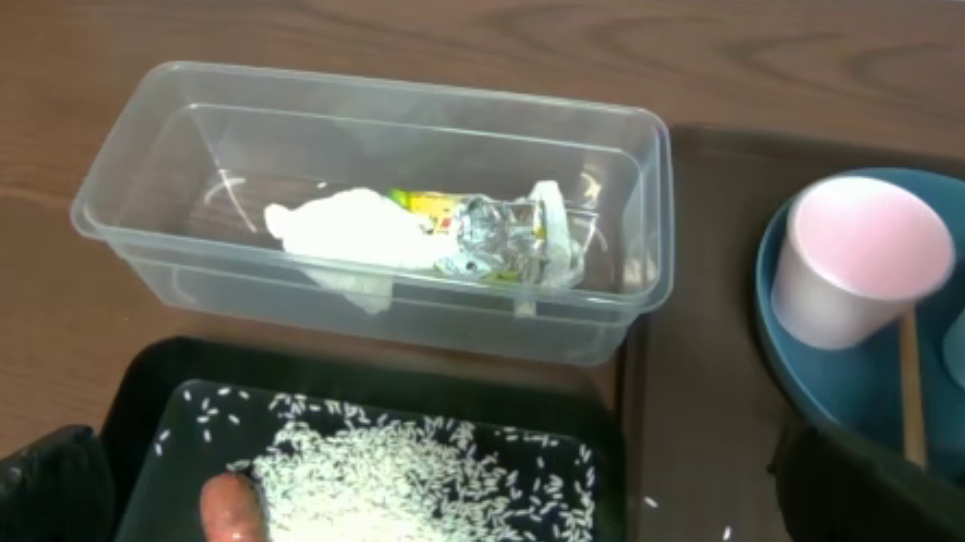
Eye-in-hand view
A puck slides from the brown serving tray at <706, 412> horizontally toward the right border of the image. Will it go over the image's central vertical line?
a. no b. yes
a.
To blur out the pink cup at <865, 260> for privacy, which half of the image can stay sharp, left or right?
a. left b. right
a.
